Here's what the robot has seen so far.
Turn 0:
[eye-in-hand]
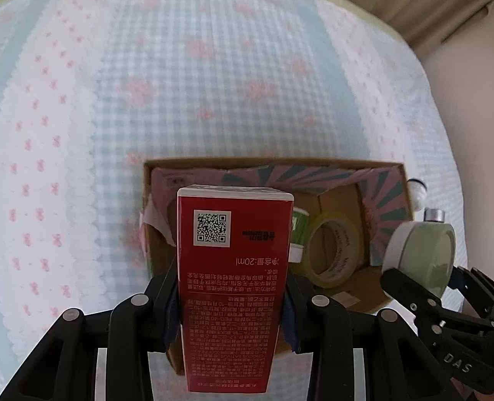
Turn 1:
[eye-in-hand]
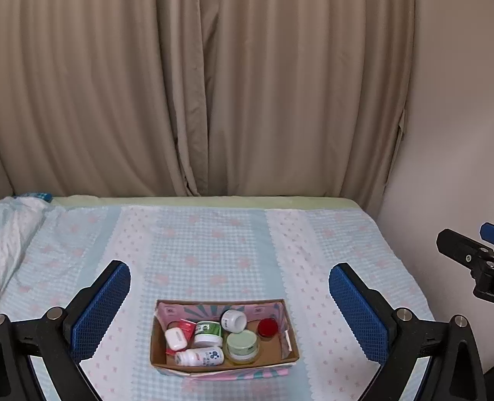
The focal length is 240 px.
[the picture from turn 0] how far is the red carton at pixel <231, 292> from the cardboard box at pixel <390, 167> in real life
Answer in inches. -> 10.6
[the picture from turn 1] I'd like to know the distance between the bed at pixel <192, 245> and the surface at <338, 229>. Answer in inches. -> 22.0
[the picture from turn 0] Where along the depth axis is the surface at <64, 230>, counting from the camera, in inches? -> 7.9
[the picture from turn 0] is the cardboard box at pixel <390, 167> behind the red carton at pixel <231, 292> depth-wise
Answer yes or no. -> Yes.
